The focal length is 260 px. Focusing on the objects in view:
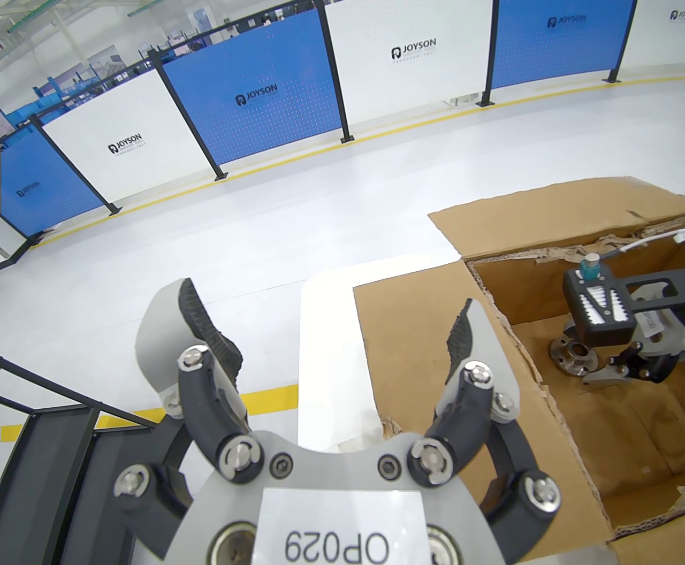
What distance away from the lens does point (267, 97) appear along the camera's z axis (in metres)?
2.33

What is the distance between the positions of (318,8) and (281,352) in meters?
2.66

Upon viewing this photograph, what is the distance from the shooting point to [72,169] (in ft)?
8.31

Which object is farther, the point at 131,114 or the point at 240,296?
the point at 131,114

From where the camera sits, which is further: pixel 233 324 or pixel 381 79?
pixel 381 79

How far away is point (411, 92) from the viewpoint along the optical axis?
2405 millimetres

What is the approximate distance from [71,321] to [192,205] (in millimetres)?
1363

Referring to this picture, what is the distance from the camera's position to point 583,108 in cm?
209.9

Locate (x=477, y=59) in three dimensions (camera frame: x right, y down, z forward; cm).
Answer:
(137.5, -213.1, 223.8)

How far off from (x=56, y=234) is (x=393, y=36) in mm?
4266

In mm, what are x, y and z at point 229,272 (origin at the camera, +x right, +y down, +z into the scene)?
(-667, -99, 1680)

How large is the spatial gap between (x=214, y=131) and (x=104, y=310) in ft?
6.31

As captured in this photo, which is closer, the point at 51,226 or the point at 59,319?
the point at 59,319

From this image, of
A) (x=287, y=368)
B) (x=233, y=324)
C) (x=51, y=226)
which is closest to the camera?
(x=287, y=368)

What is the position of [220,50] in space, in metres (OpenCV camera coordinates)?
(-0.936, -2.017, 2.048)

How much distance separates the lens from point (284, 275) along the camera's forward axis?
5.065 feet

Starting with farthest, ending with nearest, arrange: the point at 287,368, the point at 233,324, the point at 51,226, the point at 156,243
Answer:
the point at 51,226
the point at 156,243
the point at 233,324
the point at 287,368

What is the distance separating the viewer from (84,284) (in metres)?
2.01

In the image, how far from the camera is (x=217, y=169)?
2.71m

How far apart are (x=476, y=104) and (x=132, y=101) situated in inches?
134.12

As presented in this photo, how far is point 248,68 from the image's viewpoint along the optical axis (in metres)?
2.16

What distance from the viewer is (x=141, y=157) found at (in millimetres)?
2577

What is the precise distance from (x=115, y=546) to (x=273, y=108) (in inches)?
122.05
